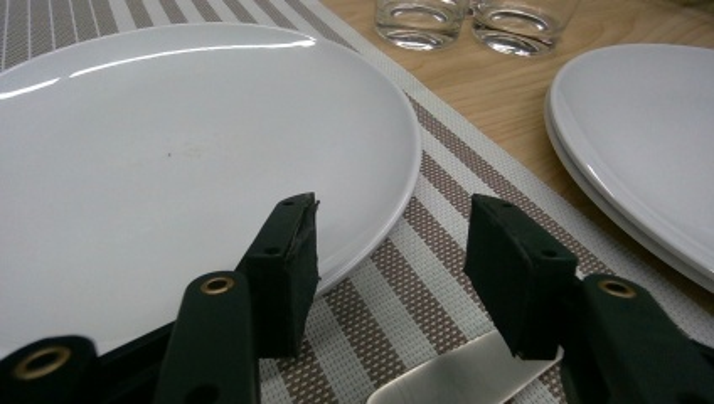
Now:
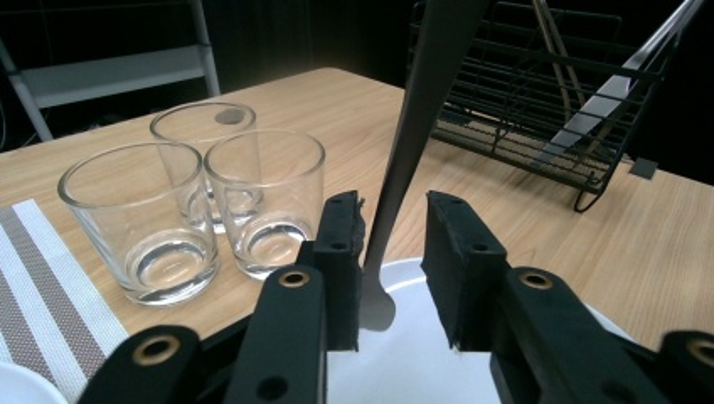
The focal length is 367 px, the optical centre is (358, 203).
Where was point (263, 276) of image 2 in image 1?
[503, 48]
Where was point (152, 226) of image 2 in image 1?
out of view
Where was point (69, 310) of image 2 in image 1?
[335, 36]
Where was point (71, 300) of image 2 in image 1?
[334, 30]
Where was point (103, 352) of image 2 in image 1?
[372, 64]
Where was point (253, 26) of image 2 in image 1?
out of view
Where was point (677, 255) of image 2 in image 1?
out of view
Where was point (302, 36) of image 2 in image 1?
out of view
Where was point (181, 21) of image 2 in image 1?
out of view
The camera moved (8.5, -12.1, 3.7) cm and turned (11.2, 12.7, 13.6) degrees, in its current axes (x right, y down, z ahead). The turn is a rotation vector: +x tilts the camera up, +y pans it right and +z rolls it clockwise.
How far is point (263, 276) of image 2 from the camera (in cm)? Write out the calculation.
Match in image 1: (503, 48)
Lens distortion: small
Corrected for the turn = (503, 48) rotated by (-11.2, -12.7, -13.6) degrees = (382, 115)
Disparity in y = 115 − 276 = -161 px
Pixels from centre = 115 − 203 = -88 px
Depth = (focal length × move down − pixels from centre × move ahead) ÷ disparity = (367 × (-12.1) − (-88) × 3.7) ÷ (-161) = (-4440.7 − (-325.6)) ÷ (-161) = -4115.1 ÷ (-161) = 25.6 cm
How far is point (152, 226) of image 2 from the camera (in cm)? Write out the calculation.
Match in image 1: out of view, so can't triangulate
Depth ≈ 19.4 cm
